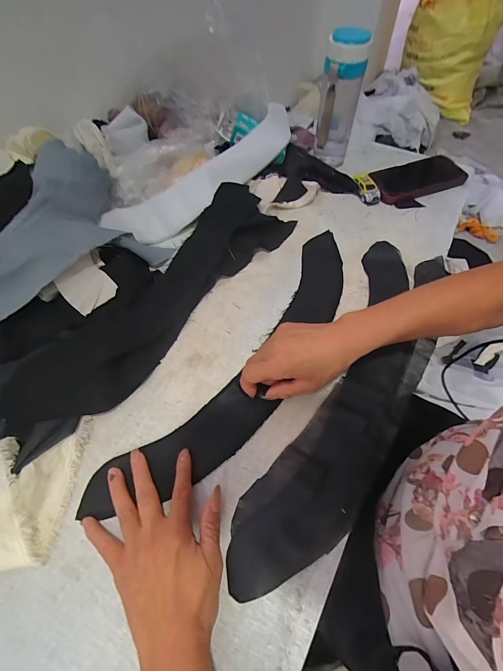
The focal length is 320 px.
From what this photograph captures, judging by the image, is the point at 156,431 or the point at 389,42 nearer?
the point at 156,431

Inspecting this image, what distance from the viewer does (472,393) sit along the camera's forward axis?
2.445ft

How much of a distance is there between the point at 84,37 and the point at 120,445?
64.1 cm

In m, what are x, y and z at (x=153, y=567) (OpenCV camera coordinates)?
(-0.080, 0.189, 0.261)

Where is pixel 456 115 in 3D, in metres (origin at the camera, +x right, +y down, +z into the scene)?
(0.951, -1.022, 1.489)

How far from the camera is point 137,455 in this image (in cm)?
33.1

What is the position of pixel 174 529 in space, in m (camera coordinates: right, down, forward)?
(-0.067, 0.168, 0.279)

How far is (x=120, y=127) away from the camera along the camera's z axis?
0.539 metres

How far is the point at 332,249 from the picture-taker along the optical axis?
0.492 m

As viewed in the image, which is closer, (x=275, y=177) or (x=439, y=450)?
(x=439, y=450)

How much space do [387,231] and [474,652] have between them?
0.491 metres

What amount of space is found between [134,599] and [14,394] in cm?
23.8

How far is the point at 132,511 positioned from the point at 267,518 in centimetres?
12.6

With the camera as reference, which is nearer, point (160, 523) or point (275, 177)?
point (160, 523)

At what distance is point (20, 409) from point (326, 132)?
591 millimetres

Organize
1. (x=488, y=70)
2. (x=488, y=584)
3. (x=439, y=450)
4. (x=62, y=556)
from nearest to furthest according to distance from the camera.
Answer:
(x=488, y=584) → (x=62, y=556) → (x=439, y=450) → (x=488, y=70)

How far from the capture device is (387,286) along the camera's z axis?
17.49 inches

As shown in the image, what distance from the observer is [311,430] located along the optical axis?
345 mm

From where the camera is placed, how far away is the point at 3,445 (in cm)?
30.7

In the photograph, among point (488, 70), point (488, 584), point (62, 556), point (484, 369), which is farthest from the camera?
point (488, 70)

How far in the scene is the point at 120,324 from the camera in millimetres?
398

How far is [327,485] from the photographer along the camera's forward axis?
30.9 cm

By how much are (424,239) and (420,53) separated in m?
1.459
